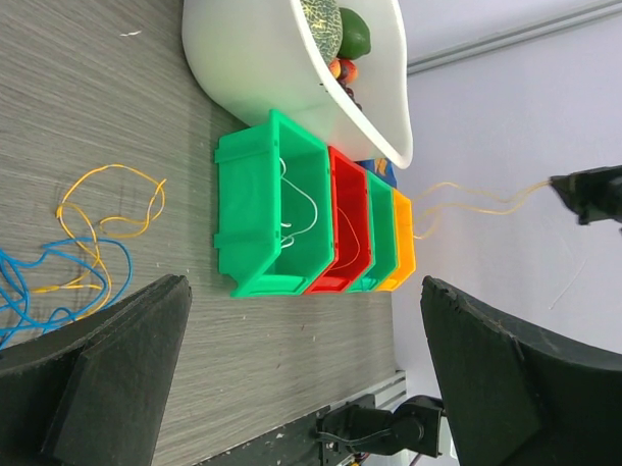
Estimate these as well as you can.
From the viewpoint of this shot, is the spot at pixel (143, 45) under 30 cm away? Reply YES or NO.
=> NO
Say whether the spot at pixel (282, 351) sits closer to the lens than the spot at pixel (471, 236) does. Reply YES or NO.
=> YES
depth of the spot at pixel (323, 335)
Give it in centimetres.
=> 58.6 cm
Tell me how far into the scene the spot at pixel (333, 198) sits, measured from the camera. Give it in centimetres.
=> 47.7 cm
Work out how far the spot at pixel (9, 429) is from the camera's viewpoint. Give it in centimetres.
=> 6.1 cm
The spot at pixel (515, 200) is how far from the camera? Give it in centimetres.
=> 83.6 cm
